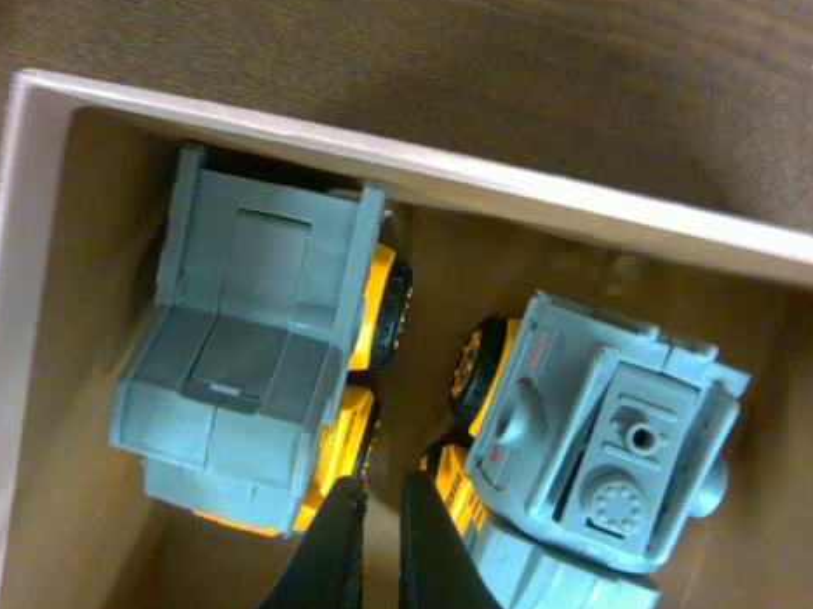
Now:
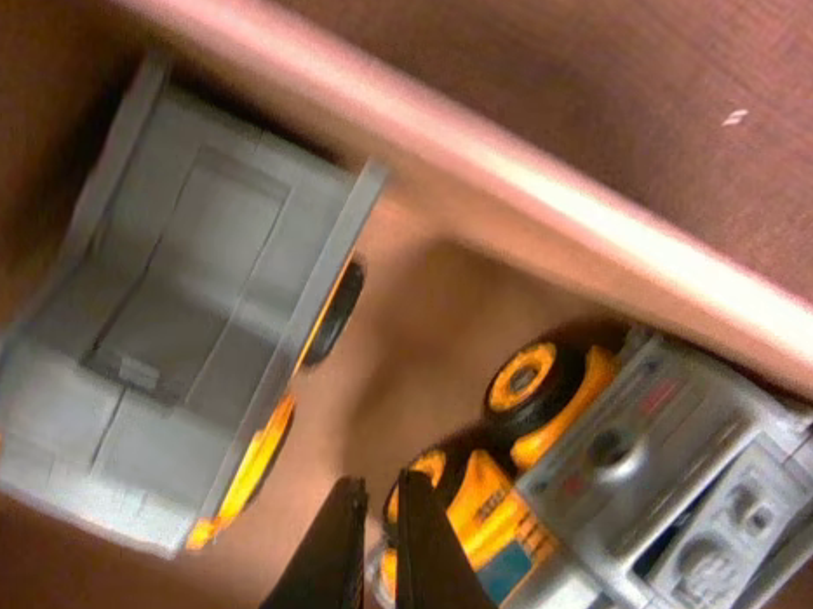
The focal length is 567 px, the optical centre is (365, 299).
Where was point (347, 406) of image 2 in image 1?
hidden
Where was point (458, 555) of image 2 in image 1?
on the gripper
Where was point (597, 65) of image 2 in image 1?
[664, 41]
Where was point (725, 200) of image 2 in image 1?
out of view
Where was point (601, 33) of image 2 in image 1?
[663, 10]
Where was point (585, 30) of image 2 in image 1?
[646, 11]
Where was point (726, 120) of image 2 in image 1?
out of view
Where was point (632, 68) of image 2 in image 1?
[701, 36]
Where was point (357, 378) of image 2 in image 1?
hidden
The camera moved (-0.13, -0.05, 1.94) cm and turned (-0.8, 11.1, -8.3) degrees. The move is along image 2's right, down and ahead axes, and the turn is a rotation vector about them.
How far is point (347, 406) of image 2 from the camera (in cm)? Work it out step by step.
Same point in image 1: hidden, so can't triangulate
Depth by eye: about 17.3 cm
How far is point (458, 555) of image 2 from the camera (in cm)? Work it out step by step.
Same point in image 1: it moves with the camera, so can't triangulate
Depth by eye: about 6.7 cm
